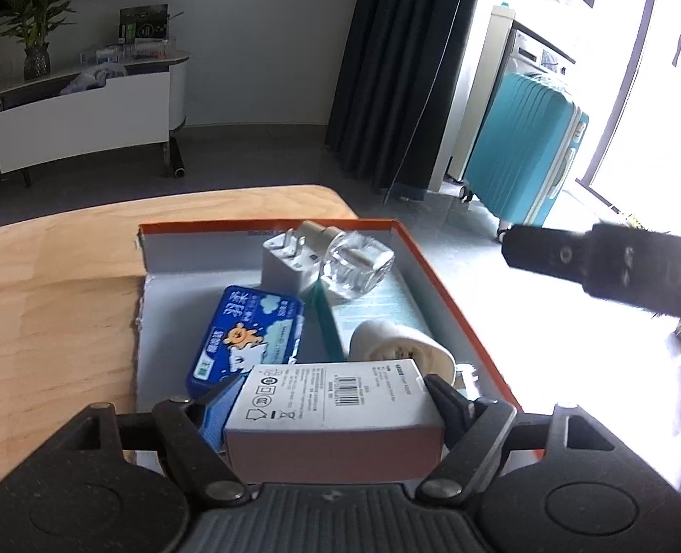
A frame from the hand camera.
Q1. The white charger at <284, 269> is how far from the camera?
1. 0.236 metres
2. 0.162 metres
A1. 1

Q2. Which of the wooden table at <32, 295> and the blue tin at <248, 340> is at the greater distance from the camera?
1. the blue tin
2. the wooden table
A2. 2

Q3. Find the distance between the white barcode-labelled box at <331, 406> and the camera.
1. 0.119 metres
2. 0.060 metres
A3. 1

Q4. From the camera, how far is the point at <208, 51>?
1. 2.205 metres
2. 0.336 metres
3. 1.178 metres
4. 0.629 metres
A4. 3

Q5. Work out how far the point at <188, 445> is from the camera's viewpoint.
1. 0.016 metres
2. 0.072 metres
3. 0.007 metres
4. 0.034 metres
A5. 2

